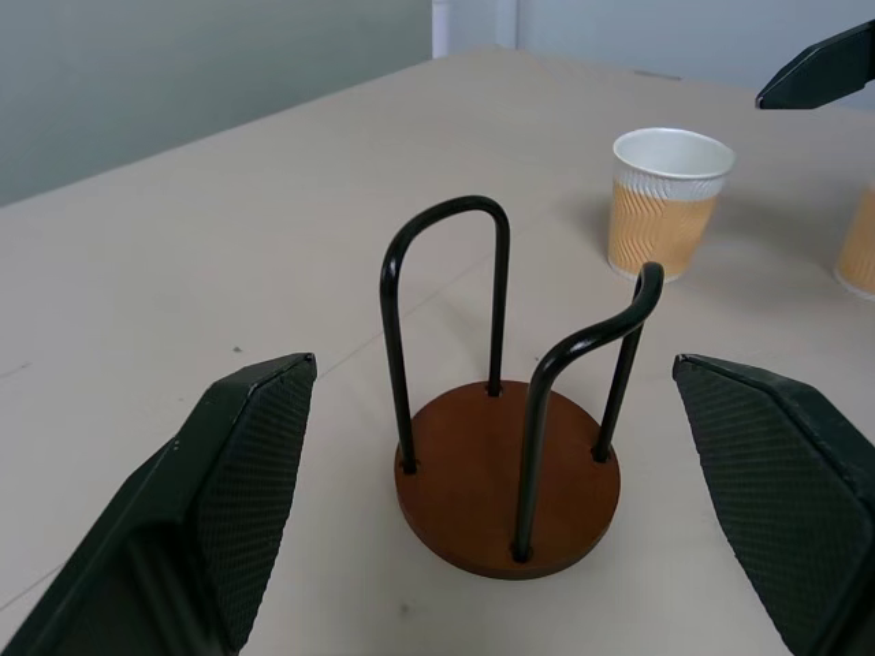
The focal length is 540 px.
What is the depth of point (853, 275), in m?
0.344
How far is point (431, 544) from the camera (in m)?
0.228
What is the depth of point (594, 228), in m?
0.423
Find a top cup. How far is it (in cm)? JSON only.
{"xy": [663, 219], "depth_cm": 33.1}
